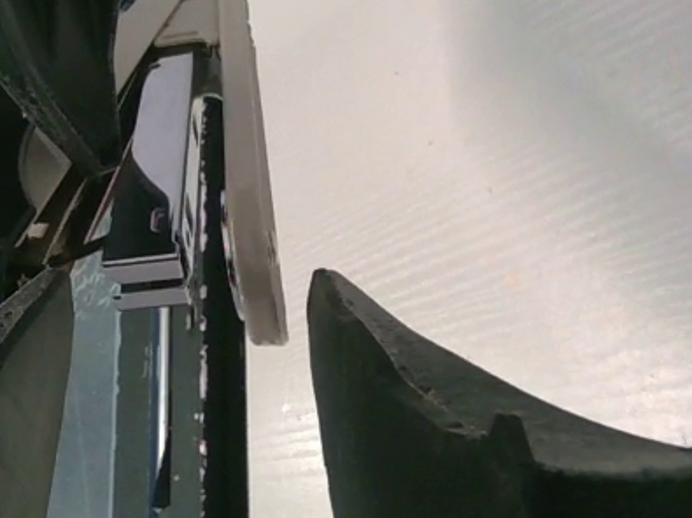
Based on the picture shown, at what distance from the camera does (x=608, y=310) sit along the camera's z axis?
0.706ft

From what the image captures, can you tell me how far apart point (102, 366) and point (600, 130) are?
39.2 cm

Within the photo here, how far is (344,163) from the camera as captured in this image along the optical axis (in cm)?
31.7

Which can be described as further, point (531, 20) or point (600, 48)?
point (531, 20)

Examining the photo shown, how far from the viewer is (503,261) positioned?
245 mm

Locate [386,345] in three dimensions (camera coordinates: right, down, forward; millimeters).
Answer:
(5, 11, 106)

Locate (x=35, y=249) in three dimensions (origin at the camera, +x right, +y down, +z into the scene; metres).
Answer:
(-0.066, -0.002, 0.152)

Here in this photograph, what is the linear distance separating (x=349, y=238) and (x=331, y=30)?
0.325 ft

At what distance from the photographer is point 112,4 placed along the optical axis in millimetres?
167

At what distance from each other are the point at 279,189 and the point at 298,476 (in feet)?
0.421

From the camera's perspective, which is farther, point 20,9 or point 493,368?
point 493,368

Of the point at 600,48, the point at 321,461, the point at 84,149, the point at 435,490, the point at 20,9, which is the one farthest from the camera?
the point at 321,461

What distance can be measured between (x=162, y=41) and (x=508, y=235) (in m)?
0.121

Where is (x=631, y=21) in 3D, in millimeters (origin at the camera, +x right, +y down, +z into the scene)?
(76, -65, 218)

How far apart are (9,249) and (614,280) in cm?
15.4

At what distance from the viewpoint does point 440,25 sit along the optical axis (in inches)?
10.98

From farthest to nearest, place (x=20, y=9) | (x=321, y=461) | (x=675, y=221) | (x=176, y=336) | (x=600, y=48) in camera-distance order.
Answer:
(x=176, y=336)
(x=321, y=461)
(x=600, y=48)
(x=675, y=221)
(x=20, y=9)

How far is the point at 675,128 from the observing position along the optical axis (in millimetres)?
206

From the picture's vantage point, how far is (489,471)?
65 mm

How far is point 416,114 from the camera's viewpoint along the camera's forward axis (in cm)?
28.6

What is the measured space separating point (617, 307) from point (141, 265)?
127 millimetres

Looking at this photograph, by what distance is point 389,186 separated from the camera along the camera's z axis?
292 millimetres

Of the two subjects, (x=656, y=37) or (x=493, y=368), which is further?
(x=493, y=368)
